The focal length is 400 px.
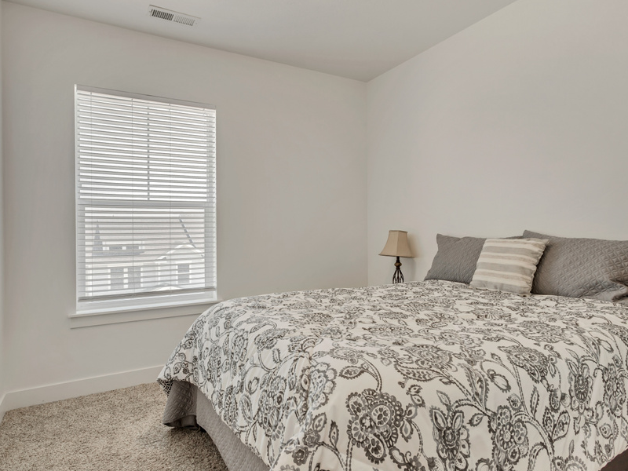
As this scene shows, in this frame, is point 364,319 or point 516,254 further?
point 516,254

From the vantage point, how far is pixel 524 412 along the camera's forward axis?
4.02 ft

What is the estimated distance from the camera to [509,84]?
2.86 m

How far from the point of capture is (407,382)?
1.09m

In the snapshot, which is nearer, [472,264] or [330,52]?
[472,264]

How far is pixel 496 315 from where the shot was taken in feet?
6.00

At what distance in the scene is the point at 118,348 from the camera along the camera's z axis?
2.94 meters

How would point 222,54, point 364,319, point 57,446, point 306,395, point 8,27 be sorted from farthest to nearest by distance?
point 222,54, point 8,27, point 57,446, point 364,319, point 306,395

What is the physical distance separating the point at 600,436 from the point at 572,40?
7.33 ft

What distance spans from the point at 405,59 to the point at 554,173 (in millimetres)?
1726

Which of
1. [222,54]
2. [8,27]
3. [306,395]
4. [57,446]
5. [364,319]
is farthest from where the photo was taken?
[222,54]

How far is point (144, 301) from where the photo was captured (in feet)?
10.2

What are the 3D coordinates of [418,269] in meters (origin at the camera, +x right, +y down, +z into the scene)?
(0.91, 0.30, 3.57)

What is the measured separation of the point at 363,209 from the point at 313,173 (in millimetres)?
693

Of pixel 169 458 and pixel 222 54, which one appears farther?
pixel 222 54

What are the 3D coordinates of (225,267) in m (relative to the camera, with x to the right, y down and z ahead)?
(-0.76, 0.27, 3.38)

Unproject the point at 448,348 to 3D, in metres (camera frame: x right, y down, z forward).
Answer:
(0.43, 0.37, 1.32)

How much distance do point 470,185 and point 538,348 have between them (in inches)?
76.2

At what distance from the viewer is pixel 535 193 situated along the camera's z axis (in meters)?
2.71

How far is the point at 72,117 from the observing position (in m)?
2.78

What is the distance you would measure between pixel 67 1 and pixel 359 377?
9.91 ft

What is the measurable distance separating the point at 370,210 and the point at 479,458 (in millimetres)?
3155

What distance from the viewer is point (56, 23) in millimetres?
2720
